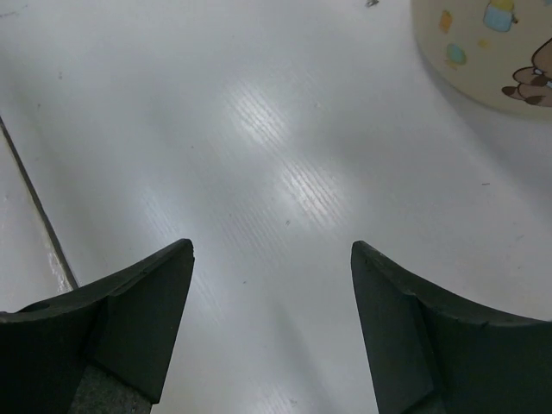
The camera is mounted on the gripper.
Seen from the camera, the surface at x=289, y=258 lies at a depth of 0.28 meters.
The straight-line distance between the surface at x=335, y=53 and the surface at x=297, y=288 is 0.21 meters.
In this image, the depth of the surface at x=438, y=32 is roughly 0.24 meters.
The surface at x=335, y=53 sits 0.31 meters from the camera.
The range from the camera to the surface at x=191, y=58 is 0.34 meters.
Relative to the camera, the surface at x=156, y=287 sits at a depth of 0.11 meters.
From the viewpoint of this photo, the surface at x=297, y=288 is 0.28 meters away.
